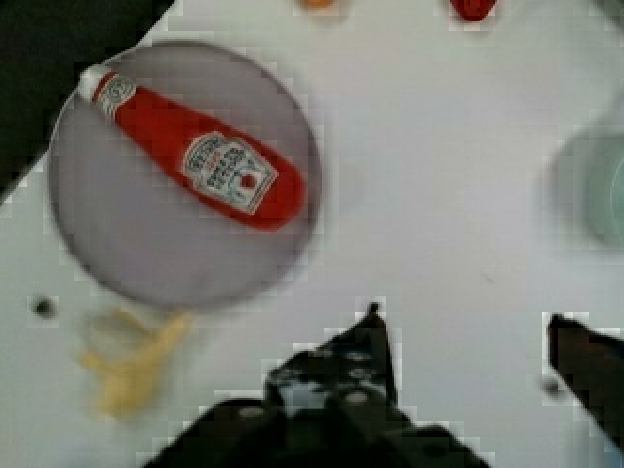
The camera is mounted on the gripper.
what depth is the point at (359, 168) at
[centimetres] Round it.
58 cm
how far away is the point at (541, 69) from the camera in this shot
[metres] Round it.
0.57 m
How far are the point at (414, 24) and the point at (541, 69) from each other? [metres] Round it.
0.13 m
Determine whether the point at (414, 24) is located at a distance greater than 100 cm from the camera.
no
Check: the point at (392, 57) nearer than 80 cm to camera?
yes
